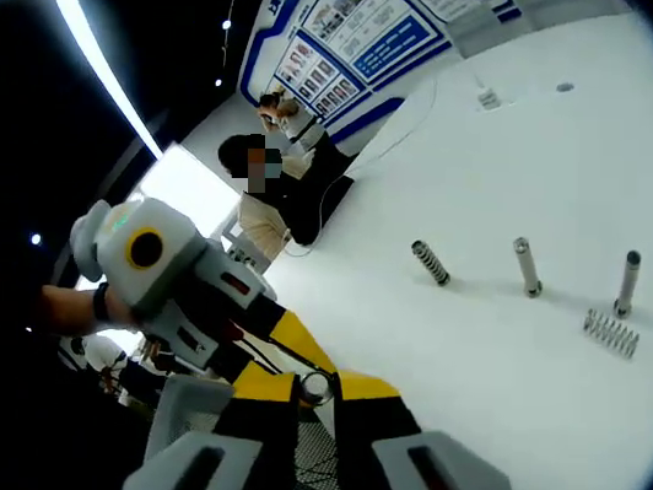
The spring seen at 430,262 closer than 100 mm to the lens? True or false?
Answer: false
Point 285,361 closer than 150 mm to the lens? True or false?
Answer: false
Point 251,85 closer than 2400 mm to the lens? True or false?
Answer: false
Point 251,204 closer than 1700 mm to the lens? True or false?
Answer: true
Point 373,116 closer than 2000 mm to the lens? True or false?
Answer: false
Point 388,203 closer than 200 mm to the lens? True or false?
Answer: false
